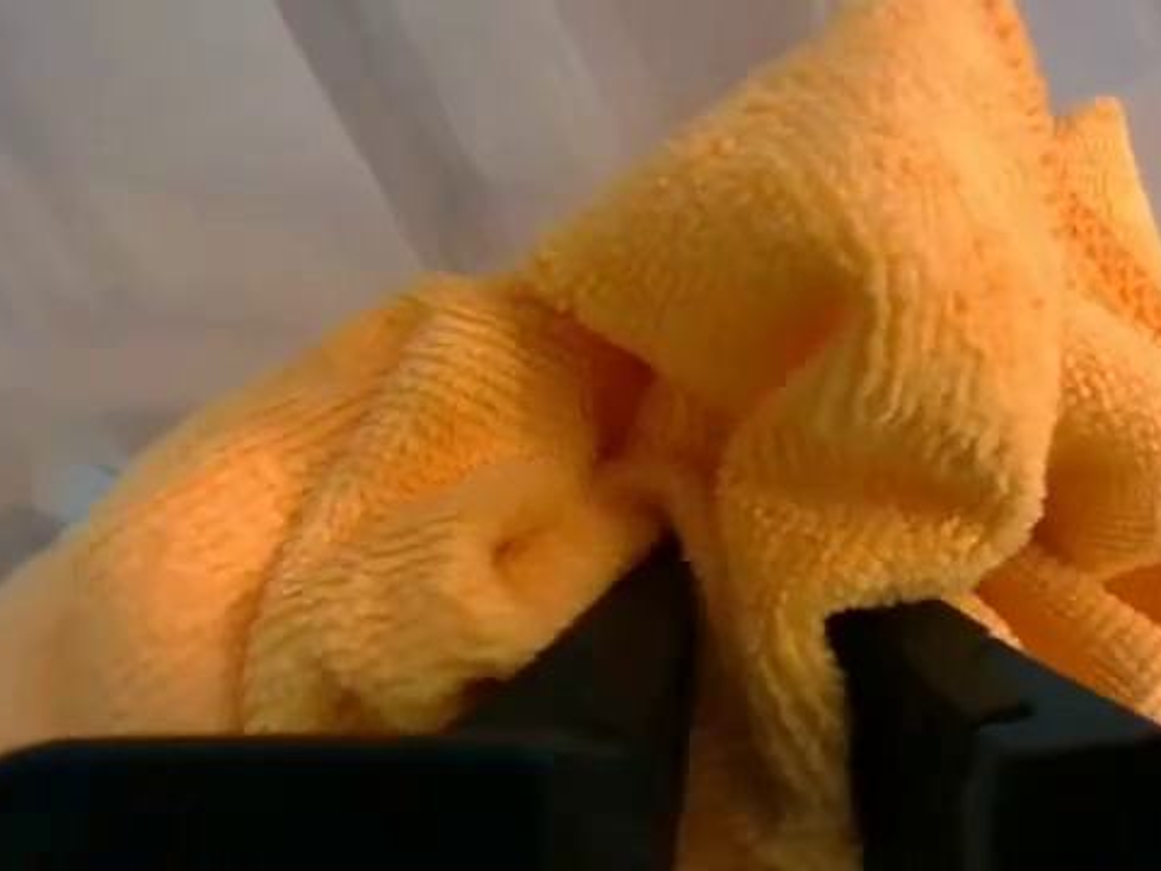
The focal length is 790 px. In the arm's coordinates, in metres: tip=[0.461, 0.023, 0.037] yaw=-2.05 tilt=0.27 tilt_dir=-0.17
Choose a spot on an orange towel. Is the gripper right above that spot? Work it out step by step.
Orange towel: at (867, 414)
Going straight down, the gripper lands at: (760, 568)
Error right in the picture ~ 0.010 m
Error up in the picture ~ 0.024 m
Picture right, in the arm's axes = (cos(yaw), sin(yaw)) = (cos(-2.05), sin(-2.05)) = (-0.461, -0.887)
Picture up, in the arm's axes = (-sin(yaw), cos(yaw)) = (0.887, -0.461)
Move = error right * picture right + error up * picture up = 0.010 * (-0.461, -0.887) + 0.024 * (0.887, -0.461) = (0.017, -0.020) m
Goal = tip + move = (0.461, 0.023) + (0.017, -0.020) = (0.478, 0.003) m
Distance to move = sqrt(0.017**2 + (-0.020)**2) = 0.026 m
Lined up (within 0.02 m)? 0.026 >= 0.02, so no
